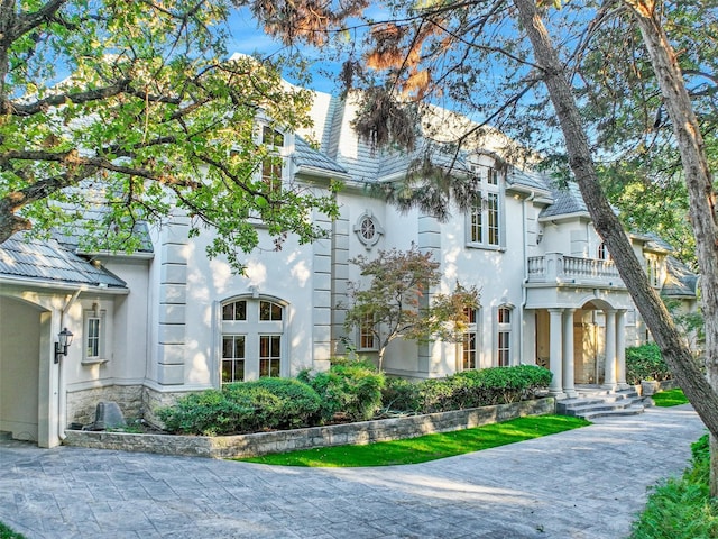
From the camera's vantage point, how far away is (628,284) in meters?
5.67

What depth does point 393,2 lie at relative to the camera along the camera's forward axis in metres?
9.29

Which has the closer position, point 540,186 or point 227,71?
point 227,71

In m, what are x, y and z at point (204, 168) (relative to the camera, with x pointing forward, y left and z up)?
(14.05, 3.98, 2.59)

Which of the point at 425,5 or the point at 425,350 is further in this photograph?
the point at 425,350

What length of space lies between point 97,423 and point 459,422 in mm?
9124

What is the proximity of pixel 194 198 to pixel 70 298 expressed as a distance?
16.8ft

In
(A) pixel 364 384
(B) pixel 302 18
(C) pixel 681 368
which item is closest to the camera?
(C) pixel 681 368

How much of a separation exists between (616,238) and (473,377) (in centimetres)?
1110

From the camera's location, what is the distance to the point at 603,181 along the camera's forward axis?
1313 centimetres

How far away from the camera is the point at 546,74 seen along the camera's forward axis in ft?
21.0

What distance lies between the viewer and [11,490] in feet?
27.8

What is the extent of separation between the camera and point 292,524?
7.52 meters

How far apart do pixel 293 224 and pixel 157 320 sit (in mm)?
6041

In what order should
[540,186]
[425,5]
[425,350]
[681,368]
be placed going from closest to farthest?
[681,368]
[425,5]
[425,350]
[540,186]

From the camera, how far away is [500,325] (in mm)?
18969

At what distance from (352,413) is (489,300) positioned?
7231 millimetres

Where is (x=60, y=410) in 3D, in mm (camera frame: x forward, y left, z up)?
(11500, 6322, -2977)

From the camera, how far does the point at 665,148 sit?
1377 cm

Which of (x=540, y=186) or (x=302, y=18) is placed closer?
(x=302, y=18)

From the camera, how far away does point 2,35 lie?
19.8ft

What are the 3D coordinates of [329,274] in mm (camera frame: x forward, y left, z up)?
(15406, 842, -143)

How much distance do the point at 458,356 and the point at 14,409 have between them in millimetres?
12097
